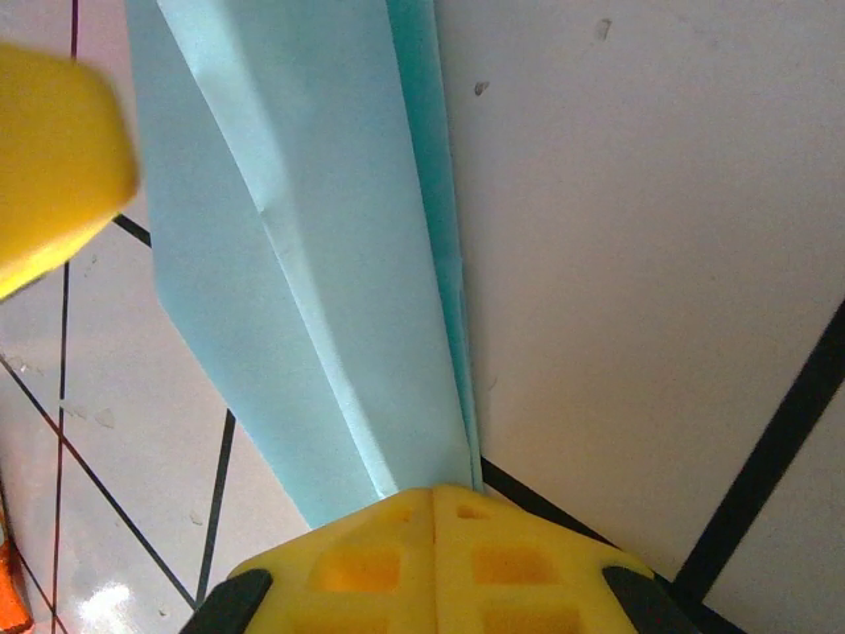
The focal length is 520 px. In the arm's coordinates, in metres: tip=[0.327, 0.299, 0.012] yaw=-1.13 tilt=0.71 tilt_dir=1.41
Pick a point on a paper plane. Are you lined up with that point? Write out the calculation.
Paper plane: at (330, 264)
Going straight down, the gripper lands at: (440, 510)
Error right in the picture ~ -0.018 m
Error up in the picture ~ 0.045 m
Picture right, in the arm's axes = (cos(yaw), sin(yaw)) = (cos(-1.13), sin(-1.13)) = (0.427, -0.904)
Picture up, in the arm's axes = (-sin(yaw), cos(yaw)) = (0.904, 0.427)
Move = error right * picture right + error up * picture up = -0.018 * (0.427, -0.904) + 0.045 * (0.904, 0.427) = (0.033, 0.035) m
New position = tip + move = (0.327, 0.299) + (0.033, 0.035) = (0.360, 0.334) m
Distance to move = sqrt(0.033**2 + 0.035**2) = 0.048 m
Lined up (within 0.02 m)? 0.048 >= 0.02, so no
